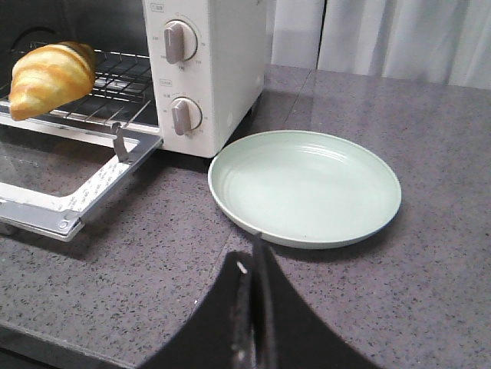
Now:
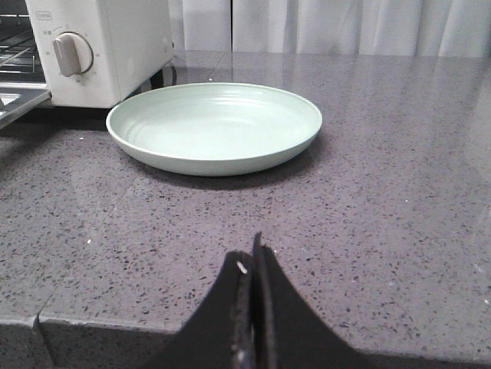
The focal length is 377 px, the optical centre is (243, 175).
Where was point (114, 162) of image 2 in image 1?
[211, 213]
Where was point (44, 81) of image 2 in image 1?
[156, 124]
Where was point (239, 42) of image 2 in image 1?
[325, 62]
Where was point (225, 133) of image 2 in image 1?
[307, 189]
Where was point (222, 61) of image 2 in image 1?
[307, 84]
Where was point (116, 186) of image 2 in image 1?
[213, 242]
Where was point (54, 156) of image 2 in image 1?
[163, 199]
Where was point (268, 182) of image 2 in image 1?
[342, 257]
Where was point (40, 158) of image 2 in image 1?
[152, 200]
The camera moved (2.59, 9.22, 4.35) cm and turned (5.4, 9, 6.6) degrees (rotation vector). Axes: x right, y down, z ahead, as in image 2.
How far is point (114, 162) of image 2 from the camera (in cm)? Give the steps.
In image 1: (211, 213)
Lens distortion: small
Without the rotation = (211, 213) rotated by (-5.4, -9, -6.6) degrees = (156, 258)
Shift in y = 258 − 162 = 96 px
Pixels from centre = 258 − 175 = 83 px
Depth = (focal length × move down − pixels from centre × move ahead) ÷ shift = (377 × 9.22 − 83 × 4.35) ÷ 96 = (3475.94 − 361.05) ÷ 96 = 3114.89 ÷ 96 = 32.4 cm
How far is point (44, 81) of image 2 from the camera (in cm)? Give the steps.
In image 1: (156, 124)
Lens distortion: small
Without the rotation = (156, 124) rotated by (-5.4, -9, -6.6) degrees = (88, 172)
Shift in y = 172 − 81 = 91 px
Pixels from centre = 172 − 175 = -3 px
Depth = (focal length × move down − pixels from centre × move ahead) ÷ shift = (377 × 9.22 − (-3) × 4.35) ÷ 91 = (3475.94 − (-13.05)) ÷ 91 = 3488.99 ÷ 91 = 38.3 cm
